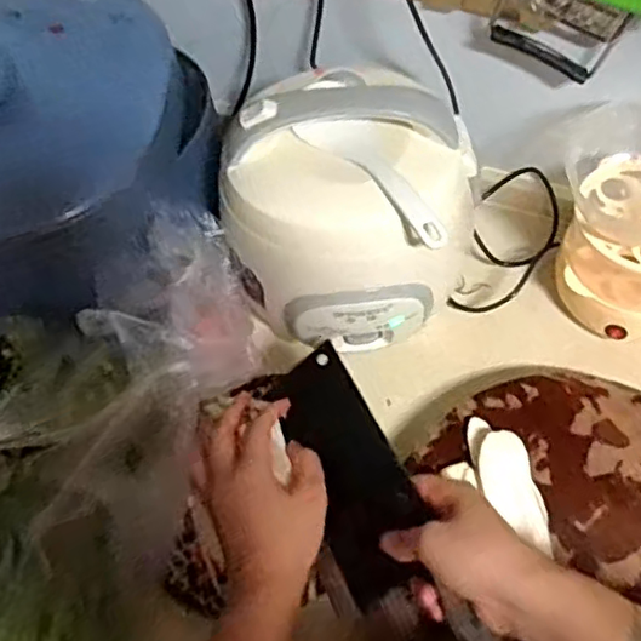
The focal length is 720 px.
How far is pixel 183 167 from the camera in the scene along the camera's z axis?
65.4 cm

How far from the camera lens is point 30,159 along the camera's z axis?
592 millimetres

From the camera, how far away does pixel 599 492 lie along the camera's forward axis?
0.59 meters

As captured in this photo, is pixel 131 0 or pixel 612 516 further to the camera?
pixel 131 0

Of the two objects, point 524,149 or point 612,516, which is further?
point 524,149

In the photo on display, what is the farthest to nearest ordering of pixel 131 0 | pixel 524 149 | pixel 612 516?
pixel 524 149 → pixel 131 0 → pixel 612 516

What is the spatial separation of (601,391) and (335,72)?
378 millimetres

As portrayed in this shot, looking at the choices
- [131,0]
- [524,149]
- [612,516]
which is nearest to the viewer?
[612,516]

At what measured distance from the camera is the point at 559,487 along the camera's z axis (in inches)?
23.64

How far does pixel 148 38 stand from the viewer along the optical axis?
66.1 centimetres

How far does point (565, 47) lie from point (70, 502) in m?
0.53

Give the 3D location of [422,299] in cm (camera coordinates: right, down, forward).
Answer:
(9.2, -2.1, 63.6)

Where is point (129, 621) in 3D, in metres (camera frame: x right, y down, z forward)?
(-0.123, 0.202, 0.603)

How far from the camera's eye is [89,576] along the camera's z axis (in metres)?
0.58

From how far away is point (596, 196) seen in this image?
25.66 inches

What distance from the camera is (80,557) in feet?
1.88

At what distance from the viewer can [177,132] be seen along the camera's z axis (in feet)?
2.14

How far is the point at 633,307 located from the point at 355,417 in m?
0.30

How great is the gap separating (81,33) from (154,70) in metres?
0.07

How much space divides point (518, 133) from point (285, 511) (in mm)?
450

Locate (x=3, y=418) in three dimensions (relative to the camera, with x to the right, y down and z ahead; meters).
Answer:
(-0.181, 0.050, 0.506)

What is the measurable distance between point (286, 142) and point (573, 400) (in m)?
0.34
